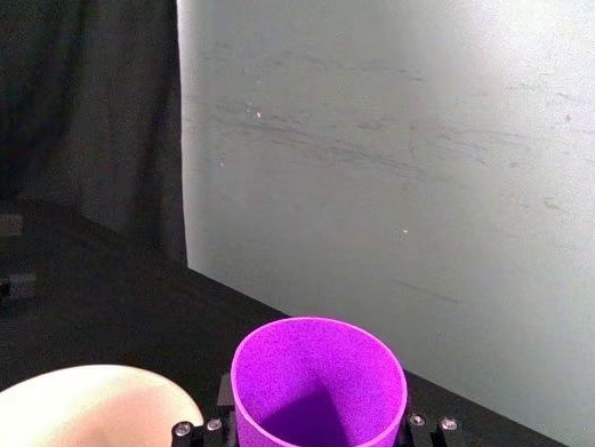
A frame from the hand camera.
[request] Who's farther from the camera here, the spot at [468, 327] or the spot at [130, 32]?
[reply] The spot at [130, 32] is deeper.
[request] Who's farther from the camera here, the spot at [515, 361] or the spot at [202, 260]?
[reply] The spot at [202, 260] is deeper.
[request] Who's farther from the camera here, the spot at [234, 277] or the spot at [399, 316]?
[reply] The spot at [234, 277] is deeper.
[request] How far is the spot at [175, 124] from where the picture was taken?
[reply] Around 87.4 cm.
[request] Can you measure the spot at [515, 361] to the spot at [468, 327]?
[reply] 8.0 cm or so.
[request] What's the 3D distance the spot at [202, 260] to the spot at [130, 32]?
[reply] ~50.3 cm
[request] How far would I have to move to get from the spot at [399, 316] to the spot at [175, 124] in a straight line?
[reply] Straight line: 55.4 cm.
